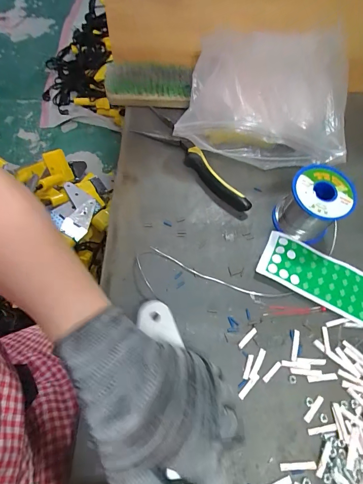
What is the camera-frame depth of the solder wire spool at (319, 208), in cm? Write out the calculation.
Opposite edges: (338, 170), (295, 238)
Actual size parallel to the image plane ≈ 9.1 cm
Apparent size = √((338 − 295)² + (238 − 170)²) = 80 px
Focal length ≈ 300 px
Distance = focal length × actual size / apparent size = 300 × 9.1 / 80 = 34.1 cm
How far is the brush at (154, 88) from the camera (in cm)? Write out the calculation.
Opposite edges: (104, 83), (191, 86)
Actual size parallel to the image plane ≈ 12.0 cm
Apparent size = √((191 − 104)² + (86 − 83)²) = 87 px
Distance = focal length × actual size / apparent size = 300 × 12.0 / 87 = 41.4 cm
